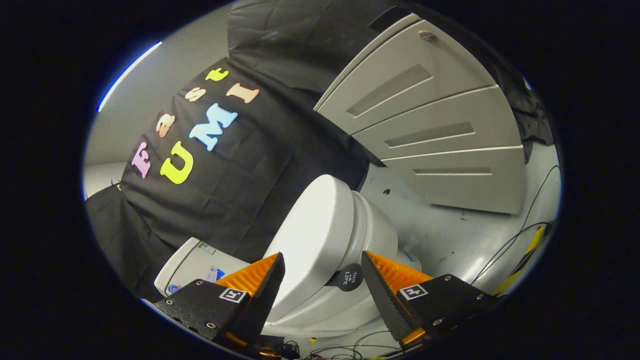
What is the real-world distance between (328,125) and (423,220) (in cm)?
93.5

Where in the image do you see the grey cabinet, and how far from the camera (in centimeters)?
(430, 135), 24.2 centimeters

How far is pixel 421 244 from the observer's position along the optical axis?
0.491 m

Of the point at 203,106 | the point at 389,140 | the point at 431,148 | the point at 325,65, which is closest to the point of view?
the point at 431,148

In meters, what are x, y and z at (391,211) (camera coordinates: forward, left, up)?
(0.731, -0.315, -0.138)

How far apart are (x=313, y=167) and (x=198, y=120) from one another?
107.1 cm

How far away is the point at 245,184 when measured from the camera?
3.251ft

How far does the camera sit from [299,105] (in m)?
1.047

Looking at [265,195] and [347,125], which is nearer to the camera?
[347,125]

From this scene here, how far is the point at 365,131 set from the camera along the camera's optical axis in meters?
0.355

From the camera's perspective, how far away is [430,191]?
428mm

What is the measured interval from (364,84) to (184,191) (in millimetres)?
1308

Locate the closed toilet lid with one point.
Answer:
[312, 240]

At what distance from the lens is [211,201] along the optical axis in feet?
3.054

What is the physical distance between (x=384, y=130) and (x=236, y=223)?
3.474ft

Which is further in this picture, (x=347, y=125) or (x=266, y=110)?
(x=266, y=110)

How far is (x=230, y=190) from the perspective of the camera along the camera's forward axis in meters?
0.967

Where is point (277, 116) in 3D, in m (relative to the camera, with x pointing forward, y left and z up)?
(1.054, 0.348, 0.585)

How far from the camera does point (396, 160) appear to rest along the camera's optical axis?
0.391 meters
